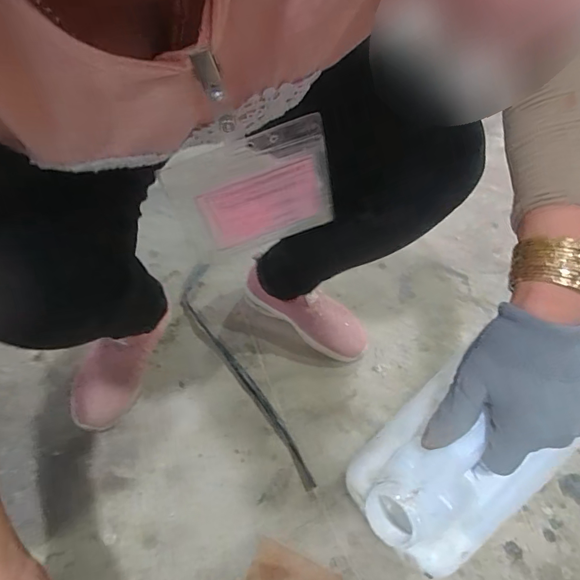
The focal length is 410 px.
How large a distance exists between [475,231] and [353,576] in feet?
2.363

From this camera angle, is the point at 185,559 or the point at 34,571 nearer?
the point at 34,571

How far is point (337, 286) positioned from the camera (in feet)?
2.572

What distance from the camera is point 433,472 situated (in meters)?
0.292

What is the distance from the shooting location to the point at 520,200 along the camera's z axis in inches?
11.33

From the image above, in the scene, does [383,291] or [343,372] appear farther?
[383,291]

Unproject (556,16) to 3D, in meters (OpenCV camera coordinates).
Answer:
(0.166, -0.170, 0.254)

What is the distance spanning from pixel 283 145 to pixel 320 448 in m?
0.449

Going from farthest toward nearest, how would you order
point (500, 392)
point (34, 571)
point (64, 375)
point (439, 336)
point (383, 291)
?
point (383, 291), point (439, 336), point (64, 375), point (34, 571), point (500, 392)

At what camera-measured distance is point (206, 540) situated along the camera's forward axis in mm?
484

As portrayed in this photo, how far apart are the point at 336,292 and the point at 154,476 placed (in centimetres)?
43.1

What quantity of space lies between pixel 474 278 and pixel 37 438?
78.6 centimetres

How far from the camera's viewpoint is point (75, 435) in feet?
1.809

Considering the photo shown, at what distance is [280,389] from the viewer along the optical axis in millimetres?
618

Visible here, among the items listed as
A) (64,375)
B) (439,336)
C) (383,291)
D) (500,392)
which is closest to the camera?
(500,392)

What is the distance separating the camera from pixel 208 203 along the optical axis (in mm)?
258

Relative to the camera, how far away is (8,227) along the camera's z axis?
0.357 meters

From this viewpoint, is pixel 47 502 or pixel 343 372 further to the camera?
pixel 343 372

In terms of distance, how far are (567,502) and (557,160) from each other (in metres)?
0.498

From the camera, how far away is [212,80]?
20.6 cm

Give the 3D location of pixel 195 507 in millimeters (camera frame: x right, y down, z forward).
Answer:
(-118, 271, 507)

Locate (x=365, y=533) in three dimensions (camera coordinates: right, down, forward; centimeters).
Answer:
(9.3, 30.0, 50.1)

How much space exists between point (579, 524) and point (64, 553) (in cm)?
63.2
